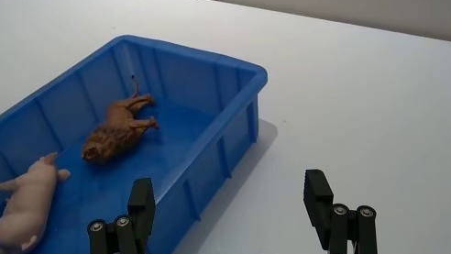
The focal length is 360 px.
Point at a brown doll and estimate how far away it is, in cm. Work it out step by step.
Location: (117, 130)
Edges: (106, 115), (133, 144)
Size in pixels = √((133 − 106)² + (144 − 115)²) = 40 px
Actual size ≈ 3.9 cm
Depth = focal length × actual size ÷ size in pixels = 360 × 3.9 ÷ 40 = 35.1 cm
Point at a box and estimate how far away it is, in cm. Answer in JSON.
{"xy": [202, 60], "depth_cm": 33.5}
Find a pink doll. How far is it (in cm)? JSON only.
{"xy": [23, 204], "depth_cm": 27.0}
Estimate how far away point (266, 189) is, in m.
0.297
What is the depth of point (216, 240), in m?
0.266
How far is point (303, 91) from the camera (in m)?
0.391
